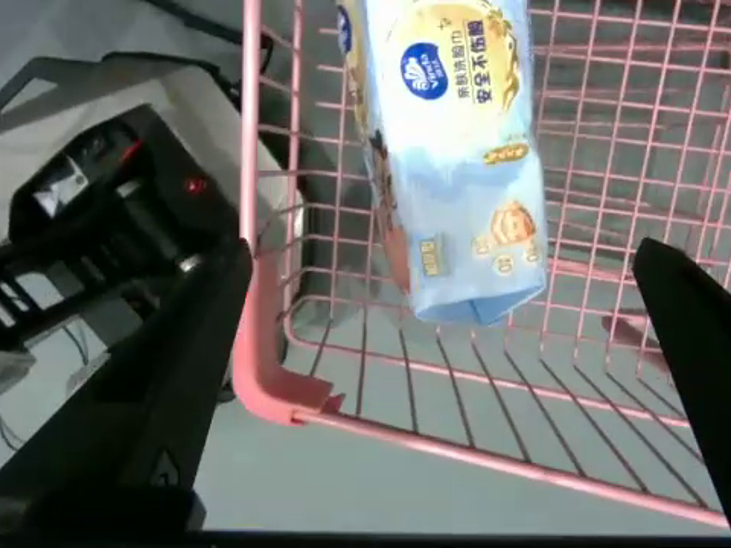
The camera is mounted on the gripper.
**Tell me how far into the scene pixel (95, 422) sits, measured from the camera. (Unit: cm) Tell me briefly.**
The camera is separated from pixel (95, 422) by 8.3 cm.

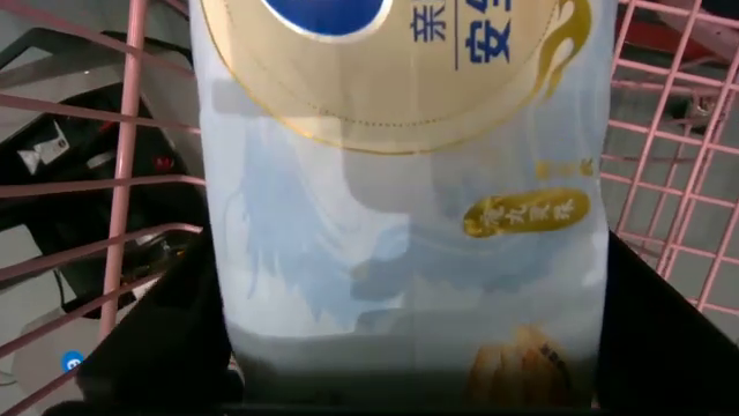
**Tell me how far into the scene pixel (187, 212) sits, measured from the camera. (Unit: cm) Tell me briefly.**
The camera is separated from pixel (187, 212) by 66.0 cm.

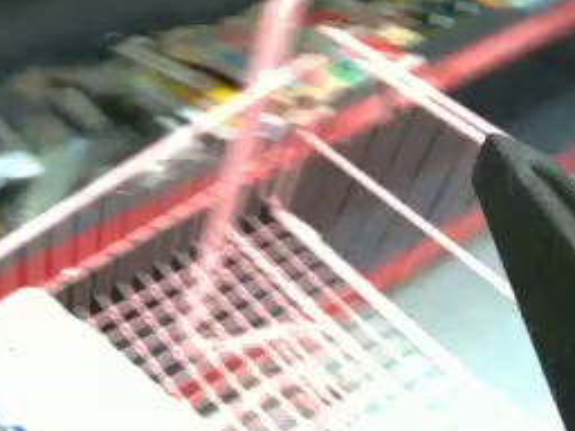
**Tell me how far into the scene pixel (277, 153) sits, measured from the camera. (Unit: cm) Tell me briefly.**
The camera is separated from pixel (277, 153) by 98.4 cm.

